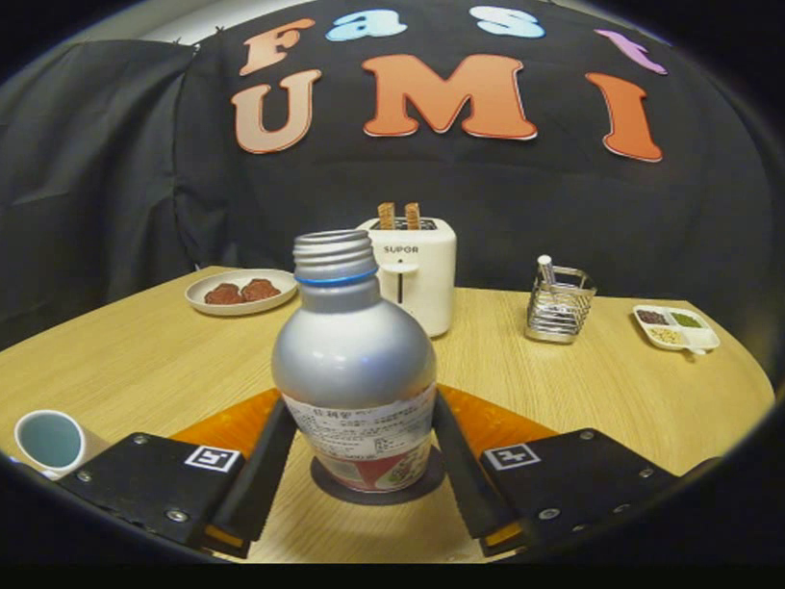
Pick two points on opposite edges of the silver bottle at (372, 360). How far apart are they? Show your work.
Actual span ≈ 5.9 cm
Opposite edges: (272, 360), (435, 360)
Span in the image = 435 − 272 = 163 px
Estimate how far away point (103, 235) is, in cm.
68.8
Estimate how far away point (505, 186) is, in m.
0.62
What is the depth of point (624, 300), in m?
0.48
